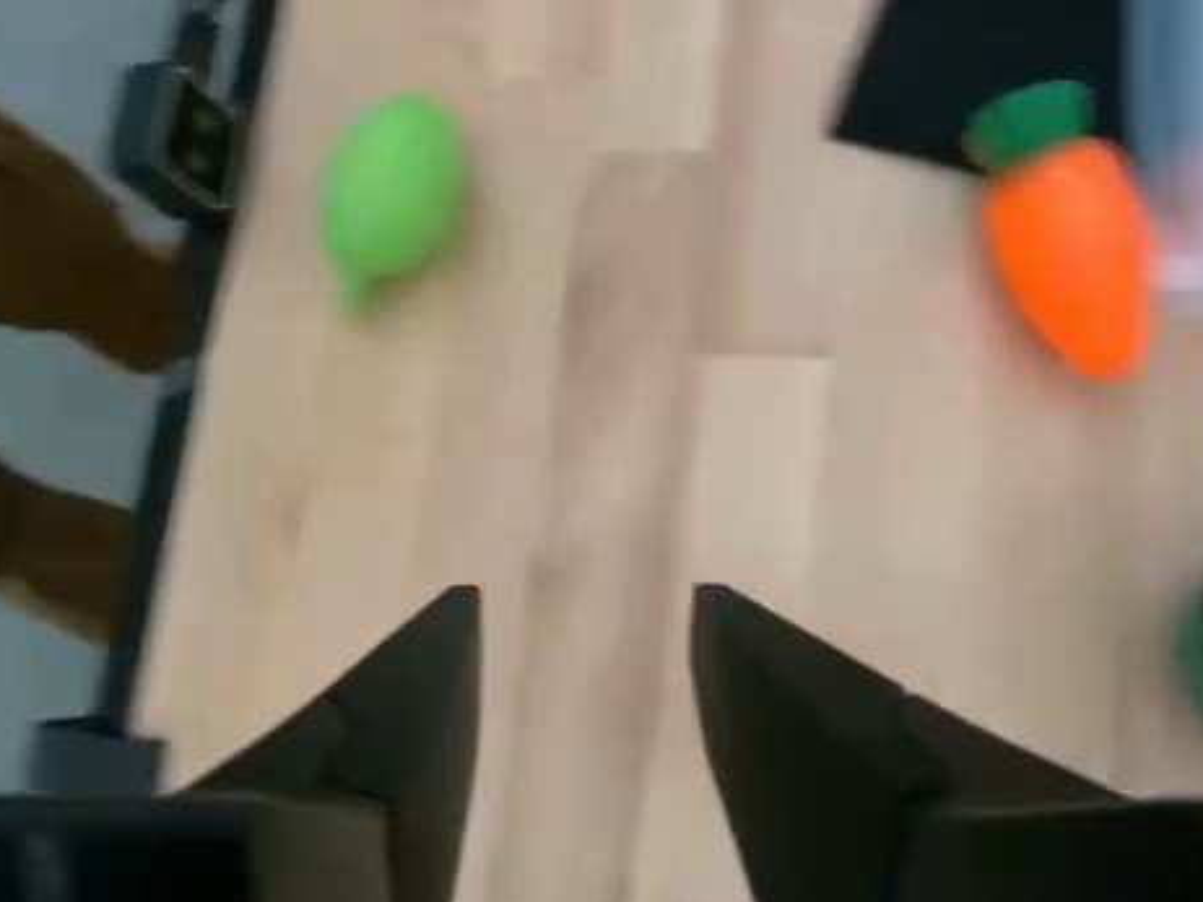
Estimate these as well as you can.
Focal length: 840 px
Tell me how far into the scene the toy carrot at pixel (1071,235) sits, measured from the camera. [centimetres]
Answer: Approx. 23.8 cm
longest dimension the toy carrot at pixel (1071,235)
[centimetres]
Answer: Approx. 8.9 cm
